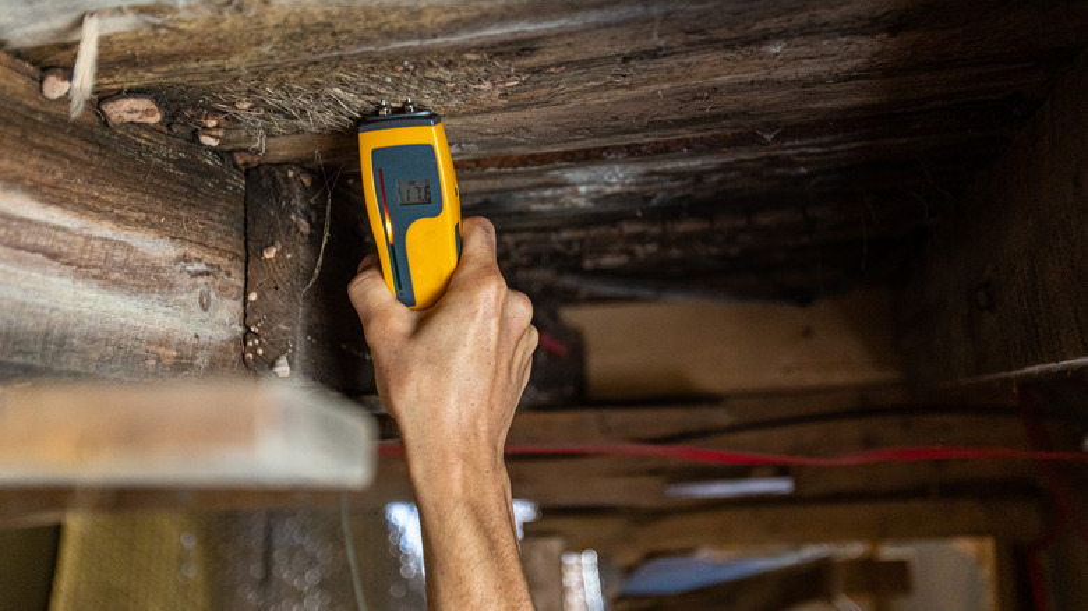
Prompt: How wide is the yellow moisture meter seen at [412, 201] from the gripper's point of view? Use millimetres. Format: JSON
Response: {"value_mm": 66}

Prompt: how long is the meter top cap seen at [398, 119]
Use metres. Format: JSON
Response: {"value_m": 0.056}

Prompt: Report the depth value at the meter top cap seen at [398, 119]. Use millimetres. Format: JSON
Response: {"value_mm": 615}

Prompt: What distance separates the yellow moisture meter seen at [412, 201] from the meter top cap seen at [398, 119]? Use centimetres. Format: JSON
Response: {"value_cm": 6.0}

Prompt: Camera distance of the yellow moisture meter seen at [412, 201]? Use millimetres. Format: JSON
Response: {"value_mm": 643}

